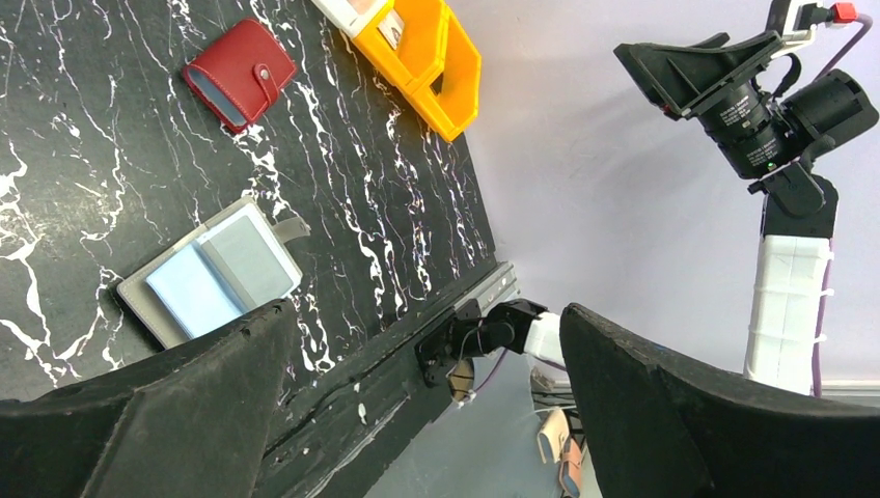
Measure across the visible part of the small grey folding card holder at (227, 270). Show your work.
True span ≈ 17.5 cm
Edges: (148, 326), (301, 220)
Apparent span = √((301 − 148)² + (326 − 220)²) = 186 px
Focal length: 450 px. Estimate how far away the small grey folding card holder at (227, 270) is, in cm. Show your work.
Distance = focal length × true span ÷ apparent span = 450 × 17.5 ÷ 186 = 42.3 cm
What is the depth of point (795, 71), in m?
0.468
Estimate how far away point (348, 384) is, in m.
0.535
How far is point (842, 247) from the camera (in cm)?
65.7
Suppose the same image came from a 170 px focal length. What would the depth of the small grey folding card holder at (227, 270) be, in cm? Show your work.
Distance = focal length × true span ÷ apparent span = 170 × 17.5 ÷ 186 = 16.0 cm
